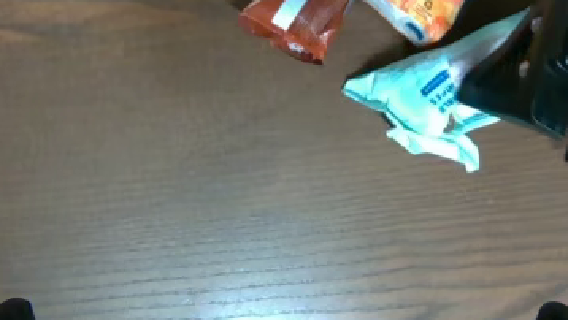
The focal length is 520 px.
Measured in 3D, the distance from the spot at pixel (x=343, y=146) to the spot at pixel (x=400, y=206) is 5 cm.
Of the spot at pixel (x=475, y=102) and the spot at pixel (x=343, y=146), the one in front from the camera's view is the spot at pixel (x=475, y=102).
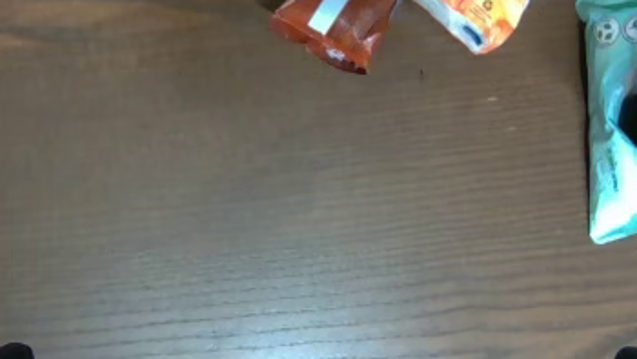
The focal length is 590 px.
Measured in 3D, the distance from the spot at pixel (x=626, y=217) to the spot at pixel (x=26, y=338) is 29 cm.
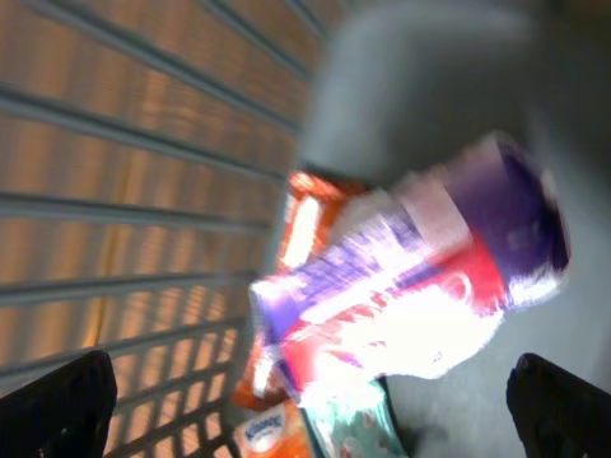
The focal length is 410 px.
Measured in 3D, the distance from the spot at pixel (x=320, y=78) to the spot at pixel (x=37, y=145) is 19 cm.
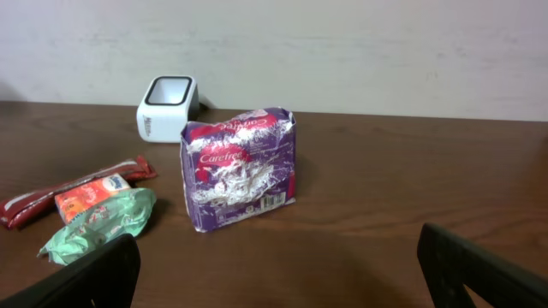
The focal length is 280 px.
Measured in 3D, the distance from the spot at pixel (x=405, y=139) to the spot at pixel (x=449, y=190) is 15 cm.
